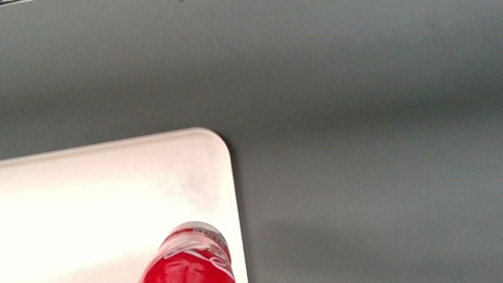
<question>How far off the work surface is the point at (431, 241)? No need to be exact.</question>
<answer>Its height is 0 cm.</answer>
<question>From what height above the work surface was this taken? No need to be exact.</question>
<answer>It's 43 cm up.</answer>
